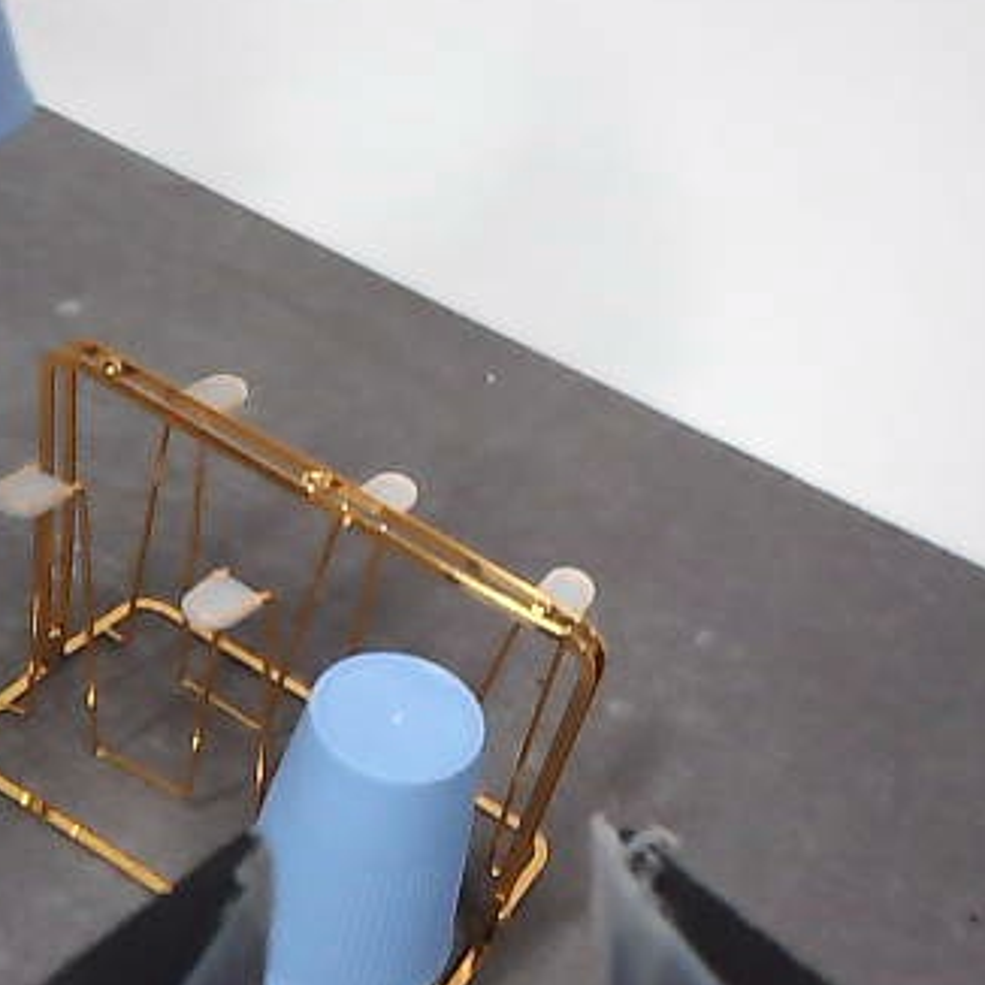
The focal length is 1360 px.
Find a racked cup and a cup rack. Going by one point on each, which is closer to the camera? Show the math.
Racked cup: at (367, 835), depth: about 41.0 cm
Cup rack: at (122, 672), depth: about 59.9 cm
Depths: 41.0 < 59.9
Closer: racked cup
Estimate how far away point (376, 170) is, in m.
0.883
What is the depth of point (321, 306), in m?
0.862
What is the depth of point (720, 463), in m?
0.840
